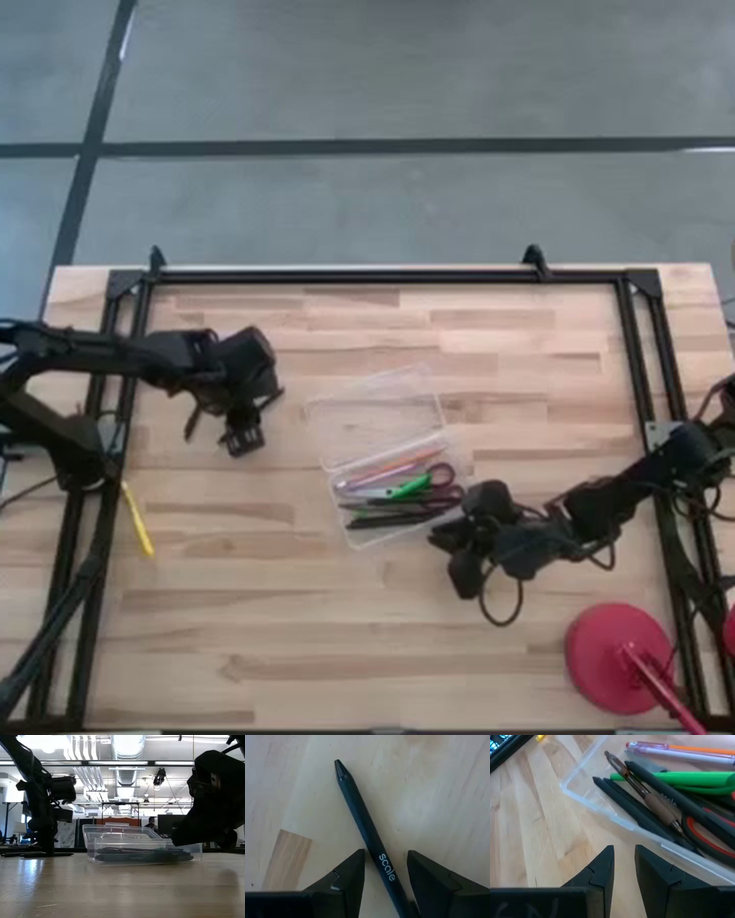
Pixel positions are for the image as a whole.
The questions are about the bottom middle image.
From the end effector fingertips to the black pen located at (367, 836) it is 1.9 cm.
